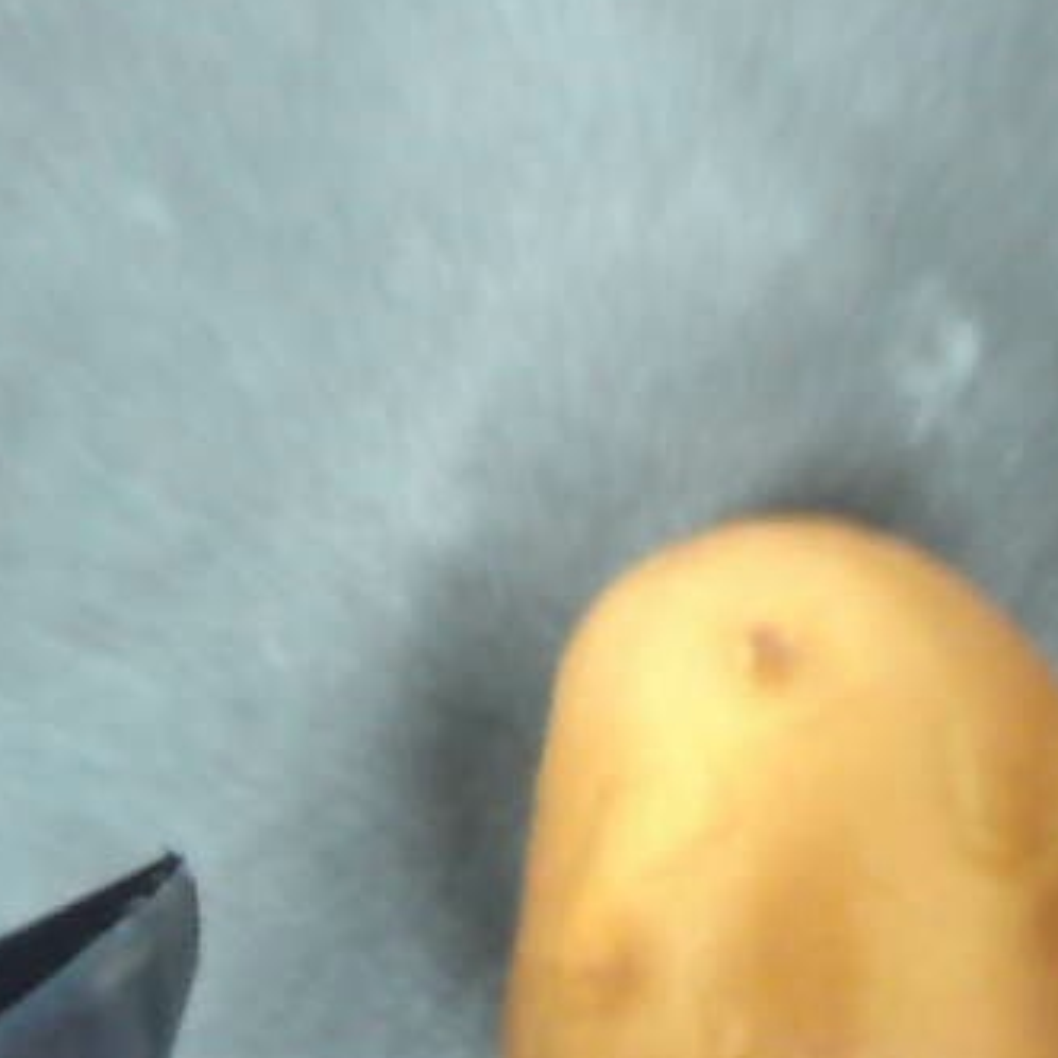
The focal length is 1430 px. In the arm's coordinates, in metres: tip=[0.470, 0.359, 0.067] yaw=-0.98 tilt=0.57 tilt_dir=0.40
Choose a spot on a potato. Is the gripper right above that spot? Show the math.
Potato: pixel (820, 925)
Going straight down, the gripper lands at: (715, 894)
Gap right in the picture ≈ 0.007 m
Gap up in the picture ≈ -0.002 m
Picture right, in the arm's axes = (cos(yaw), sin(yaw)) = (cos(-0.98), sin(-0.98)) = (0.557, -0.830)
Picture up, in the arm's axes = (-sin(yaw), cos(yaw)) = (0.830, 0.557)
Move = gap right * picture right + gap up * picture up = 0.007 * (0.557, -0.830) + (-0.002) * (0.830, 0.557) = (0.002, -0.007) m
Target = tip + move = (0.470, 0.359) + (0.002, -0.007) = (0.472, 0.352) m
Length of the move = sqrt(0.002^2 + (-0.007)^2) = 0.007 m
Lined up (within 0.02 m)? 0.007 < 0.02, so yes
